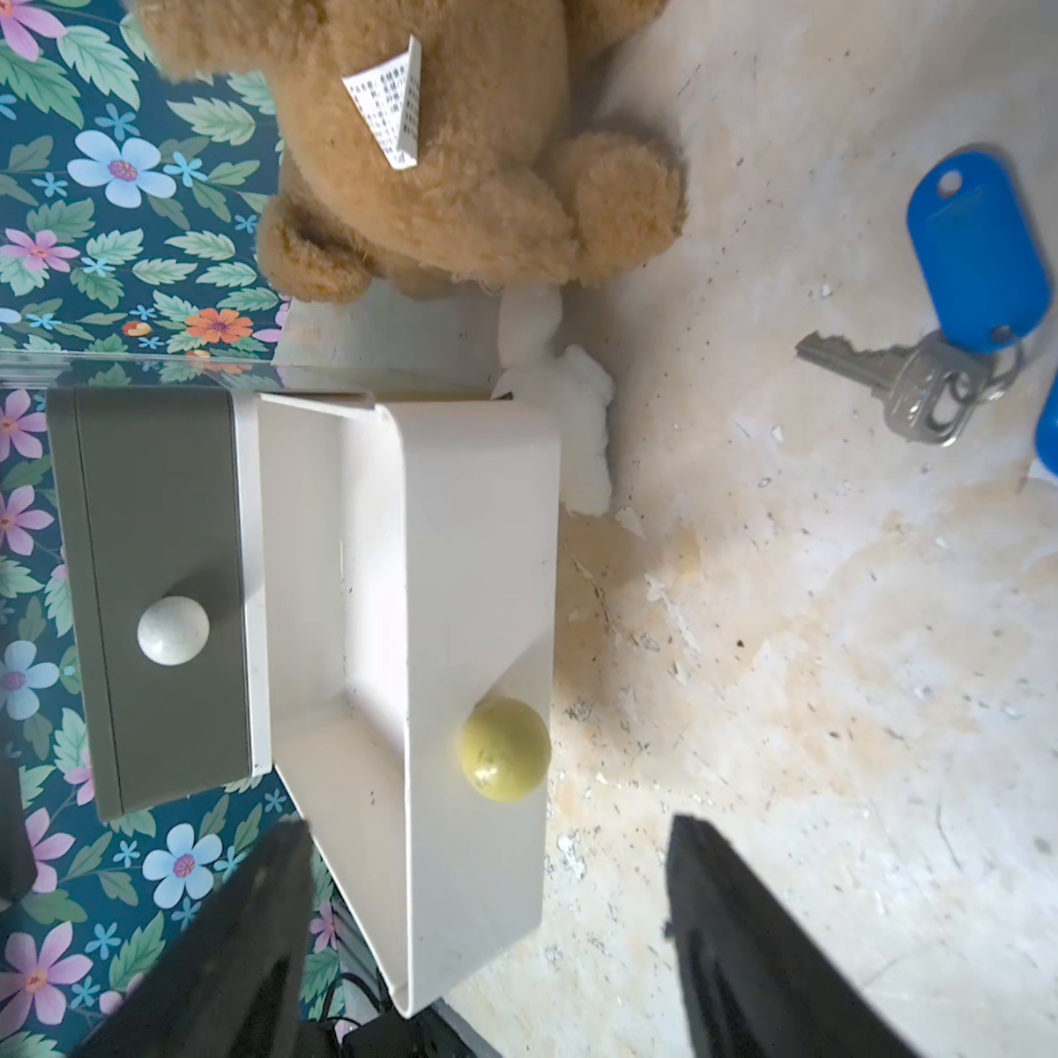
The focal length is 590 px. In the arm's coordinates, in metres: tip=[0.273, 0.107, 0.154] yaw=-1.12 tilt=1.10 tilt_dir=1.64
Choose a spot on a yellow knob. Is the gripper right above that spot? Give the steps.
Yellow knob: pixel (502, 750)
Spot straight below the gripper: (941, 678)
Error right in the image: about -0.067 m
Error up in the image: about -0.025 m
Image right, in the arm's axes = (cos(yaw), sin(yaw)) = (cos(-1.12), sin(-1.12)) = (0.436, -0.900)
Image up, in the arm's axes = (-sin(yaw), cos(yaw)) = (0.900, 0.436)
Move = error right * image right + error up * image up = -0.067 * (0.436, -0.900) + (-0.025) * (0.900, 0.436) = (-0.052, 0.049) m
New position = tip + move = (0.273, 0.107) + (-0.052, 0.049) = (0.221, 0.156) m
Length of the move = sqrt((-0.052)^2 + 0.049^2) = 0.071 m
Lined up (within 0.02 m)? 0.071 >= 0.02, so no
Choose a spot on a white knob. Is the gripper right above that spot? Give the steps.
White knob: pixel (172, 632)
Spot straight below the gripper: (941, 678)
Error right in the image: about -0.214 m
Error up in the image: about -0.020 m (as if seen from straight overhead; perspective puts the point's pixel above the landing spot)
Image right, in the arm's axes = (cos(yaw), sin(yaw)) = (cos(-1.12), sin(-1.12)) = (0.436, -0.900)
Image up, in the arm's axes = (-sin(yaw), cos(yaw)) = (0.900, 0.436)
Move = error right * image right + error up * image up = -0.214 * (0.436, -0.900) + (-0.020) * (0.900, 0.436) = (-0.111, 0.184) m
New position = tip + move = (0.273, 0.107) + (-0.111, 0.184) = (0.162, 0.291) m
Length of the move = sqrt((-0.111)^2 + 0.184^2) = 0.215 m
Lined up (within 0.02 m)? 0.215 >= 0.02, so no
